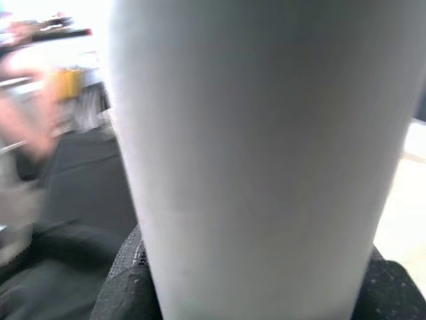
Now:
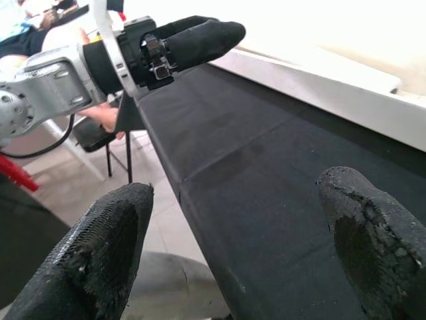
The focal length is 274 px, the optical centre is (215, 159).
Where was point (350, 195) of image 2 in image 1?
on the gripper
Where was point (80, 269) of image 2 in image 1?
on the gripper
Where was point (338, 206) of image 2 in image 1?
on the gripper
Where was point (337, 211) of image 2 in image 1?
on the gripper
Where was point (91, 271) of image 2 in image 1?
on the gripper
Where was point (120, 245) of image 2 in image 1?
on the gripper
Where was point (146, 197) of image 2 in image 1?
on the gripper
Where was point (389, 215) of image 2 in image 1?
on the gripper
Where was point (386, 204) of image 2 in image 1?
on the gripper
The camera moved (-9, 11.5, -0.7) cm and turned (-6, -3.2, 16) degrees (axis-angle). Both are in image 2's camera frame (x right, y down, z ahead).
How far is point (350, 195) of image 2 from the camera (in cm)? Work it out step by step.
Match in image 1: it moves with the camera, so can't triangulate
Depth by eye ~ 7.6 cm
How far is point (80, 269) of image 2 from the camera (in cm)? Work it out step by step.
Match in image 1: it moves with the camera, so can't triangulate
Depth by eye ~ 5.9 cm
